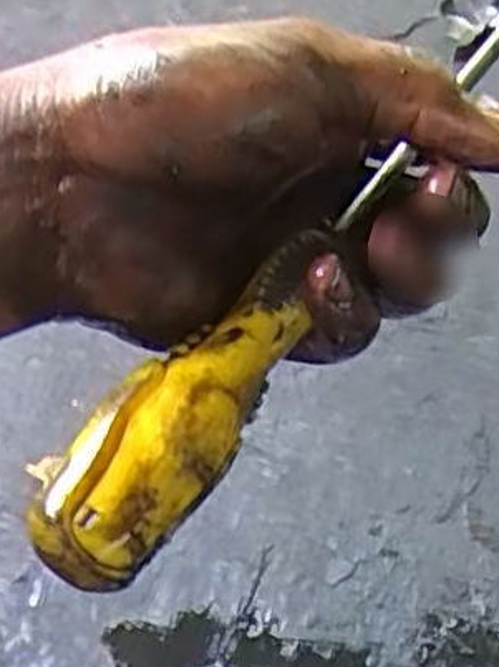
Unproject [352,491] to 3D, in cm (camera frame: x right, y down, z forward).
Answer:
(8.8, 13.5, 81.5)

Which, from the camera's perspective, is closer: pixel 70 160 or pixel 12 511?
pixel 70 160

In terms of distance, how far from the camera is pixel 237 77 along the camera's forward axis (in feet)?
0.700

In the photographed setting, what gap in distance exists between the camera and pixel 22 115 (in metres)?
0.214

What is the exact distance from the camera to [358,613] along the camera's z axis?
74.8 cm

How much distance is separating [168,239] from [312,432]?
63.6cm

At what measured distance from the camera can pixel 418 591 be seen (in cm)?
75.6

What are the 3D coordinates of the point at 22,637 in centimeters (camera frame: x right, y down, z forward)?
(-17.7, 23.7, 75.0)

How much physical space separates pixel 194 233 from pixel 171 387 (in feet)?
0.121

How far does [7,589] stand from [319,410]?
0.999 feet

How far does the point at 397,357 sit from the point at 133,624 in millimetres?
344

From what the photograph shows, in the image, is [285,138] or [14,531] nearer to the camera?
[285,138]

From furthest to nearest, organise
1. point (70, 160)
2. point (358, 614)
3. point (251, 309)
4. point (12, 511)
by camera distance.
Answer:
1. point (12, 511)
2. point (358, 614)
3. point (251, 309)
4. point (70, 160)

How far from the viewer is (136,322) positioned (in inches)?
9.15

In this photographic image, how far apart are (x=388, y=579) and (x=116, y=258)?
23.67 inches

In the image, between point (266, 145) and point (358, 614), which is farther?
point (358, 614)

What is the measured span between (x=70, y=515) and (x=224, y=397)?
0.145 feet

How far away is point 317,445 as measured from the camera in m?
0.840

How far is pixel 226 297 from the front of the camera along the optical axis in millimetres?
242

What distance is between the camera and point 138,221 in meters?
0.221

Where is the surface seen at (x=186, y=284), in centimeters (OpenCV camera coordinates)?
(-1.5, -1.2, 23.5)

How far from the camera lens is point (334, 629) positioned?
0.740m

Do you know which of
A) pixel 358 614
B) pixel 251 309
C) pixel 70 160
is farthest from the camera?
pixel 358 614
